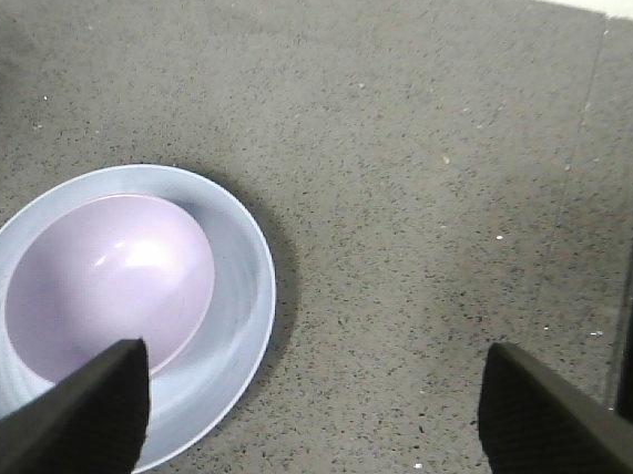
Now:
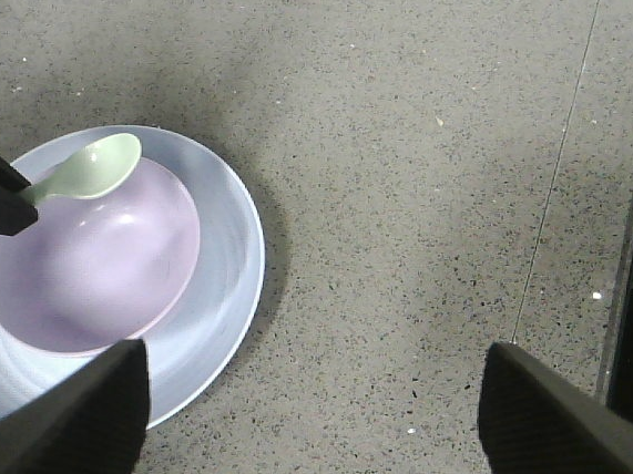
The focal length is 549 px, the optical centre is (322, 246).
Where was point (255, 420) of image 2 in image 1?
[265, 454]
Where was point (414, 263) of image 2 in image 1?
[421, 298]
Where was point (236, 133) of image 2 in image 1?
[248, 170]
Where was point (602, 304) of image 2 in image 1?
[605, 340]
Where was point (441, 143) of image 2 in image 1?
[448, 180]
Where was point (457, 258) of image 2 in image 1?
[463, 294]
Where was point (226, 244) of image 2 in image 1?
[238, 279]
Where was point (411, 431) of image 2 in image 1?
[418, 466]
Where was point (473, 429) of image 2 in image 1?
[479, 463]
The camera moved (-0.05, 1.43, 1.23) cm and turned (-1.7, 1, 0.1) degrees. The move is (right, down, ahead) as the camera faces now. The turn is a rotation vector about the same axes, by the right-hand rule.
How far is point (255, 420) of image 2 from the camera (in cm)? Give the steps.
Match in image 1: (265, 454)
Lens distortion: small
With the camera's turn undone = (265, 454) rotated by (1.7, -1, -0.1) degrees = (256, 436)
Shift in y = 436 - 420 = 16 px
Pixels from centre = 436 - 246 = 190 px
Depth = (focal length * move down - pixels from centre * move ahead) / shift = (549 * 1.43 - 190 * 1.23) / 16 = (785.07 - 233.7) / 16 = 551.37 / 16 = 34.5 cm
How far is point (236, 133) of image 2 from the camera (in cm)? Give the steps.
Match in image 1: (248, 170)
Lens distortion: small
With the camera's turn undone = (248, 170) rotated by (1.7, -1, -0.1) degrees = (238, 153)
Shift in y = 153 - 133 = 20 px
Pixels from centre = 153 - 246 = -93 px
Depth = (focal length * move down - pixels from centre * move ahead) / shift = (549 * 1.43 - (-93) * 1.23) / 20 = (785.07 - (-114.39)) / 20 = 899.46 / 20 = 45.0 cm
